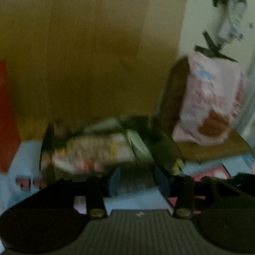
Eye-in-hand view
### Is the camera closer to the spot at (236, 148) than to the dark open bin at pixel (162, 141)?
nope

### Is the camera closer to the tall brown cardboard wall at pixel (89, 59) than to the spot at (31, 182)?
nope

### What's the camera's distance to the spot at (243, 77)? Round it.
I'd say 31 centimeters.

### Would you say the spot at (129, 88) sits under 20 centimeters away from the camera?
nope

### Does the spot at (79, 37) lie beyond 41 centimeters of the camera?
nope

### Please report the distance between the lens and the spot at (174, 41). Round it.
The camera is 27 centimeters from the spot at (174, 41).

